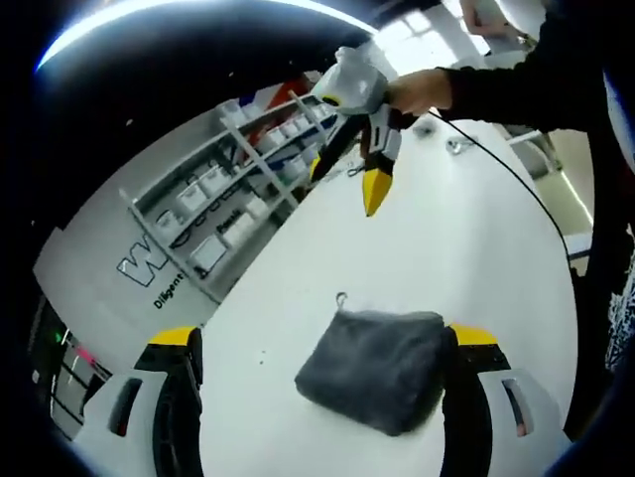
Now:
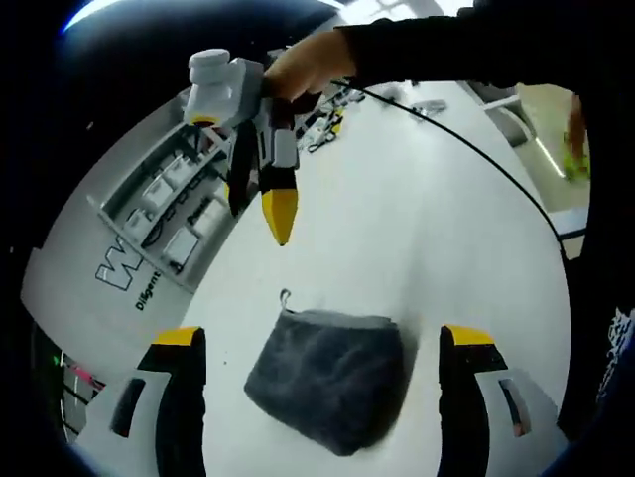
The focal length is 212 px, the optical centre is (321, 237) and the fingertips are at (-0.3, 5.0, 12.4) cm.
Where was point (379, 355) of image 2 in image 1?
[428, 344]
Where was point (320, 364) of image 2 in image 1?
[376, 354]
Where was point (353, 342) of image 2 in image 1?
[406, 335]
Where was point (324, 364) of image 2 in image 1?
[380, 353]
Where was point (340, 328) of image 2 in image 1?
[394, 323]
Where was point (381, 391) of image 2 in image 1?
[428, 375]
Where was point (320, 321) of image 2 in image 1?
[375, 318]
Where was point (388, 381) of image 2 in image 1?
[434, 368]
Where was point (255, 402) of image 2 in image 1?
[303, 393]
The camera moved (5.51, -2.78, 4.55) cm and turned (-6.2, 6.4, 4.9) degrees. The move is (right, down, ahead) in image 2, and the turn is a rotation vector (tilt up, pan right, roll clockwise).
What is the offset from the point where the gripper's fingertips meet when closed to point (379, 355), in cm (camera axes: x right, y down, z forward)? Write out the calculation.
Same point in image 1: (428, 344)
Lens distortion: significant, but it mostly cancels in the depth
Without the rotation = (428, 344) rotated by (6.2, -6.4, -4.9) degrees = (403, 305)
Parallax in y = 305 - 355 = -50 px
Pixels from centre = 305 - 237 = 68 px
Depth = (focal length × move down - pixels from centre × move ahead) / parallax = (212 × (-2.78) - 68 × 4.55) / (-50) = (-589.36 - 309.4) / (-50) = -898.76 / (-50) = 18.0 cm
Right of the camera ≈ 5.8 cm
Down from the camera ≈ 11.6 cm
From the fingertips = (right, down, depth) - fingertips = (5.8, 11.6, 18.0) - (-0.3, 5.0, 12.4) = (6.1, 6.6, 5.6) cm
Between the fingers? no
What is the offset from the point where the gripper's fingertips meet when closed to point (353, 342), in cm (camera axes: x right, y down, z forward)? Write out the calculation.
Same point in image 1: (406, 335)
Lens distortion: too large to triangulate
Depth by eye ≈ 20.4 cm
Right of the camera ≈ 3.5 cm
Down from the camera ≈ 11.1 cm
From the fingertips = (right, down, depth) - fingertips = (3.5, 11.1, 20.4) - (-0.3, 5.0, 12.4) = (3.8, 6.1, 8.0) cm
Between the fingers? no
